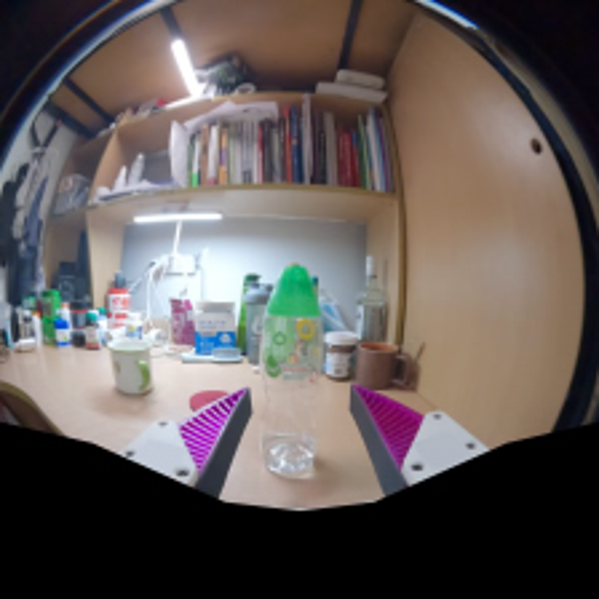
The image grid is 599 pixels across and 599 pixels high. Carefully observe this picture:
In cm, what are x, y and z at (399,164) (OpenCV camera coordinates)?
(27.9, -37.3, 53.0)

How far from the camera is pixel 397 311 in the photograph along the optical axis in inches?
21.76

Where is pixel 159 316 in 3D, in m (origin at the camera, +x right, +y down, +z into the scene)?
(-0.526, 0.069, 0.762)

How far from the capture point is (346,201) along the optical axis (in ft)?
1.92

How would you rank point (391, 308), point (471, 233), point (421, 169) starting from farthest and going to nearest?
point (391, 308) → point (421, 169) → point (471, 233)

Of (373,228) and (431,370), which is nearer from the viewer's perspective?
(431,370)

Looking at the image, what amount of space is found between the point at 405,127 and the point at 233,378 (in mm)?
784

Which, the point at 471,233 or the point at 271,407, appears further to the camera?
the point at 471,233

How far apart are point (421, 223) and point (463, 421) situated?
0.42m

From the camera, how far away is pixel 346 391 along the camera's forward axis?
0.47 metres

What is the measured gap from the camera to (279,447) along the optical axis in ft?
0.68

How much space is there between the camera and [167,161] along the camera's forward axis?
0.81 meters

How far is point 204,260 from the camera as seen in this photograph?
886 millimetres

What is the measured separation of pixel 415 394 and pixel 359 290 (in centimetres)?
54.5

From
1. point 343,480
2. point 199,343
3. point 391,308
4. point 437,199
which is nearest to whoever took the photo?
point 343,480

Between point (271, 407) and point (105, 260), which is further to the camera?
point (105, 260)

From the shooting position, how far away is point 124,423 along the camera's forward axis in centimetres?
22.8

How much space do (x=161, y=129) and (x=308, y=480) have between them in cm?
106.5

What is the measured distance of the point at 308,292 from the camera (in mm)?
211

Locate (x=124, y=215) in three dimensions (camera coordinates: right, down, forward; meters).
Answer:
(-0.613, -0.291, 0.604)

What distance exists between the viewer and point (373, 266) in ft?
2.03

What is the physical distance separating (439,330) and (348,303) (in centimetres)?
53.7

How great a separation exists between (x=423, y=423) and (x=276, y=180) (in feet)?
2.02
